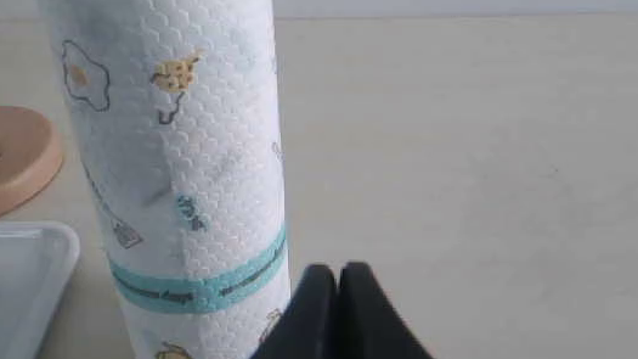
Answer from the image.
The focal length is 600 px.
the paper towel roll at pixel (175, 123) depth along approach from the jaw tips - 4 inches
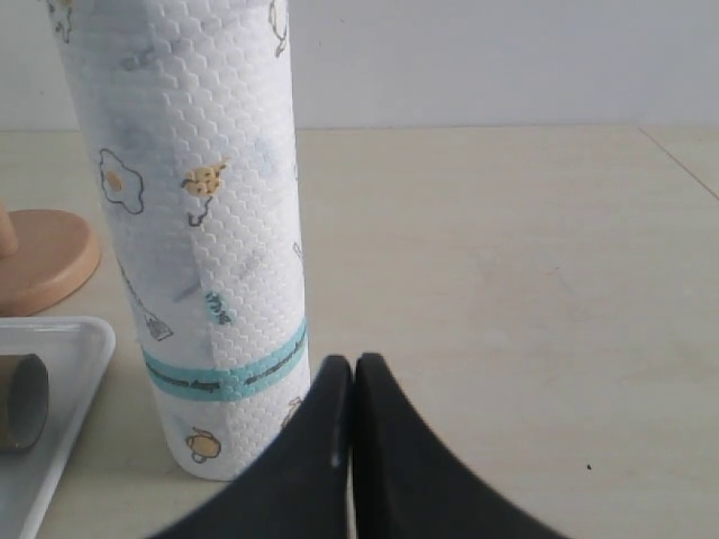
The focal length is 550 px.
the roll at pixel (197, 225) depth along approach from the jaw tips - 4 inches
